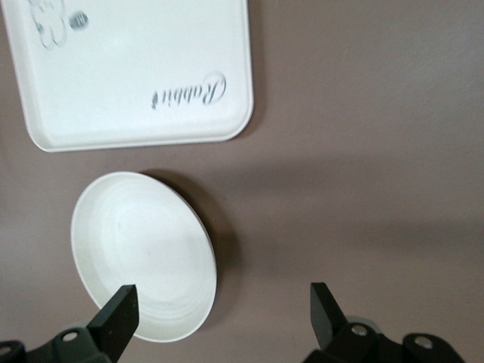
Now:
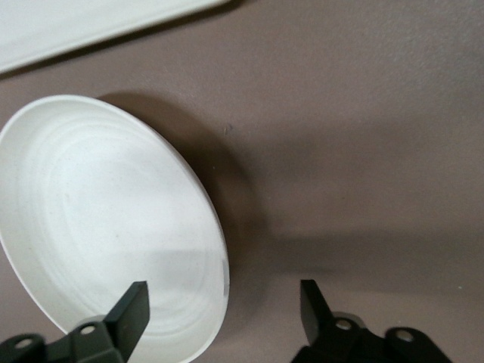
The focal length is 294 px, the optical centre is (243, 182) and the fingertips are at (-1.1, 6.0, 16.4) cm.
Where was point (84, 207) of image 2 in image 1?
[129, 233]
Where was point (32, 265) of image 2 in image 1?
[89, 267]
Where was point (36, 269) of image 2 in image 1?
[91, 270]
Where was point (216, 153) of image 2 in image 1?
[215, 211]
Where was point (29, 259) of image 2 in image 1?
[87, 263]
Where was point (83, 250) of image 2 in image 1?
[123, 260]
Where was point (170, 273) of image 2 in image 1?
[180, 280]
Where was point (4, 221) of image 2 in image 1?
[76, 237]
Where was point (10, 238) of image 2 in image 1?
[78, 248]
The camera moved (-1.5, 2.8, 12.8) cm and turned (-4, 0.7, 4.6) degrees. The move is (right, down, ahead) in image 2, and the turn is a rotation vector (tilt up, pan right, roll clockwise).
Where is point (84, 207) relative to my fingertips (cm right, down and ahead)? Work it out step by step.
Same point in image 1: (129, 233)
Lens distortion: small
Corrected for the turn = (129, 233) rotated by (4, -0.7, -4.6) degrees = (130, 221)
Parallax in x = 130 − 84 = 46 px
Pixels from centre = 130 − 243 = -113 px
Depth = (focal length × move right − pixels from centre × move ahead) ÷ parallax = (294 × (-1.5) − (-113) × 12.8) ÷ 46 = (-441 − (-1446.4)) ÷ 46 = 1005.4 ÷ 46 = 21.9 cm
Right of the camera ≈ -12.0 cm
Down from the camera ≈ 1.9 cm
From the fingertips = (right, down, depth) − fingertips = (-12.0, 1.9, 21.9) − (-1.1, 6.0, 16.4) = (-10.9, -4.1, 5.5) cm
Would the fingertips close on that exact spot? no
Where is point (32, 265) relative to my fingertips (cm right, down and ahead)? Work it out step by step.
Same point in image 1: (89, 267)
Lens distortion: small
Corrected for the turn = (89, 267) rotated by (4, -0.7, -4.6) degrees = (94, 258)
Parallax in x = 94 − 32 = 62 px
Pixels from centre = 94 − 243 = -149 px
Depth = (focal length × move right − pixels from centre × move ahead) ÷ parallax = (294 × (-1.5) − (-149) × 12.8) ÷ 62 = (-441 − (-1907.2)) ÷ 62 = 1466.2 ÷ 62 = 23.6 cm
Right of the camera ≈ -17.2 cm
Down from the camera ≈ 6.7 cm
From the fingertips = (right, down, depth) − fingertips = (-17.2, 6.7, 23.6) − (-1.1, 6.0, 16.4) = (-16.1, 0.7, 7.2) cm
Would the fingertips close on that exact spot? no
